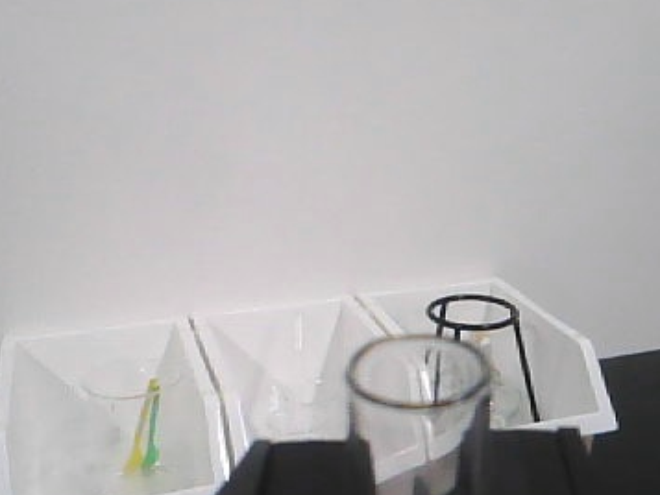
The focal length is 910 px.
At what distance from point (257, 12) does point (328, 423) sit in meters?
0.38

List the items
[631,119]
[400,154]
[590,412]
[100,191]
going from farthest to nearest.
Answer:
[631,119]
[400,154]
[100,191]
[590,412]

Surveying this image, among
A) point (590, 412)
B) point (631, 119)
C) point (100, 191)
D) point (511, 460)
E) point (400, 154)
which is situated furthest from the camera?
point (631, 119)

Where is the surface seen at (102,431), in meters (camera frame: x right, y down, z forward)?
(-0.196, 0.160, 0.812)

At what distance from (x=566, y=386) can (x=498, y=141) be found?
0.26m

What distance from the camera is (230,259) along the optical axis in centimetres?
85.5

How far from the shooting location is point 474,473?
100 mm

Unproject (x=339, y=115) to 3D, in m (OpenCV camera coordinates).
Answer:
(0.009, -0.121, 0.846)

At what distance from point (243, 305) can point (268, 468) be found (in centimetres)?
76.9

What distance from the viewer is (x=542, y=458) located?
10.4cm

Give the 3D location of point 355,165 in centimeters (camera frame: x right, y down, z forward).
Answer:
(2.5, -7.7, 86.4)

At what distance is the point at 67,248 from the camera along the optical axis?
81.2 cm

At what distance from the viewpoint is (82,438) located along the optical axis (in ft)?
2.67

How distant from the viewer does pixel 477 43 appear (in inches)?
34.06

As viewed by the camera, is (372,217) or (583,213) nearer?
(372,217)

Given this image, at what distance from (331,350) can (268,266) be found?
0.333ft

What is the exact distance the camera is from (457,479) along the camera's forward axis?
0.10 m

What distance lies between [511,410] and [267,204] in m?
0.29

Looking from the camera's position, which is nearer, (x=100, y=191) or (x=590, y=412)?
(x=590, y=412)

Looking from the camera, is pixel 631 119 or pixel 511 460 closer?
pixel 511 460

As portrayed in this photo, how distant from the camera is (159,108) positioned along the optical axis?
0.80 m

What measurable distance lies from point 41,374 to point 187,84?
0.28 meters

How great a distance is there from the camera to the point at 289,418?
2.840 ft
